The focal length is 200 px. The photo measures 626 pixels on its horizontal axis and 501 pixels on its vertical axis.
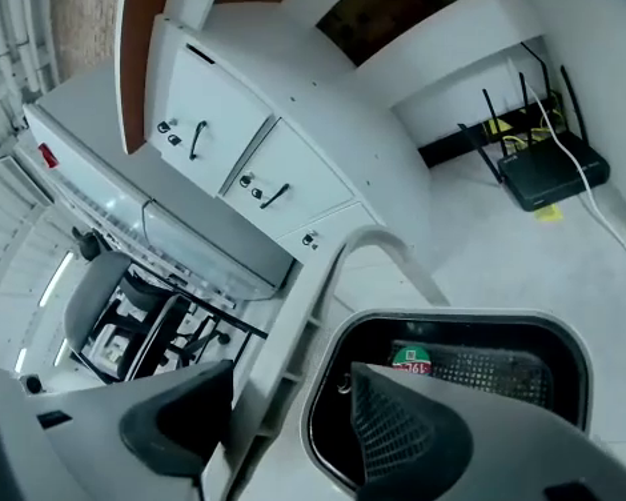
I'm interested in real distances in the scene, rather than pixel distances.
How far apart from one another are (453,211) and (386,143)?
0.874ft

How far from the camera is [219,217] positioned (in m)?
0.786

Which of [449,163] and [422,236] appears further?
[449,163]

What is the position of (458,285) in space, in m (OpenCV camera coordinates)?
(0.327, 0.073, 0.400)

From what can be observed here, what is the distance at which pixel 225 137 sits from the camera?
32.2cm

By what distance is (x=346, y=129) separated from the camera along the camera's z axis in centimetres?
37.2

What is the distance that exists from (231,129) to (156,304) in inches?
41.37

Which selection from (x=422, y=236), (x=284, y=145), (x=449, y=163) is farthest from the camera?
(x=449, y=163)

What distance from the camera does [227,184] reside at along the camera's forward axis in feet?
1.454

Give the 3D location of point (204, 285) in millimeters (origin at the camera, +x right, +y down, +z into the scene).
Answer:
(-725, 232, 1218)

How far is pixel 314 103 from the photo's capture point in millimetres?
324

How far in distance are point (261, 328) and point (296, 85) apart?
2.917 ft

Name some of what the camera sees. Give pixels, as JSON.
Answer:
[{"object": "bin", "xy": [460, 328]}, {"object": "handle", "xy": [283, 323]}]

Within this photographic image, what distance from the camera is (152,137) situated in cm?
38.0

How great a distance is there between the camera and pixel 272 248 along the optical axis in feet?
3.054

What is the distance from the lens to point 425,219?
21.75 inches

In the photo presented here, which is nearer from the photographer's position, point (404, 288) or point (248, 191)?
point (248, 191)

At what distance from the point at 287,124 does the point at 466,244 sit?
475 millimetres
